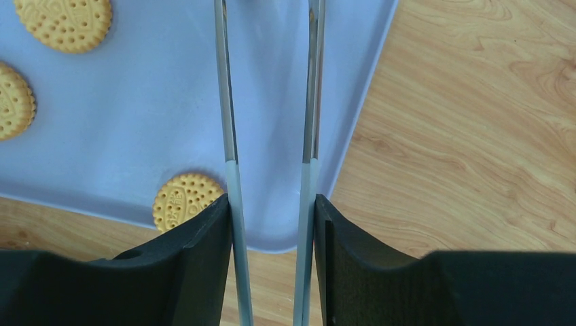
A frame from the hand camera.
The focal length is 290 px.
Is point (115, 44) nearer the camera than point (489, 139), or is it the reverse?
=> Point (115, 44).
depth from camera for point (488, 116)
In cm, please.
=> 21.7 cm.
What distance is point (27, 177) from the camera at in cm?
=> 19.2 cm.
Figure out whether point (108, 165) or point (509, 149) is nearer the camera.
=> Point (108, 165).
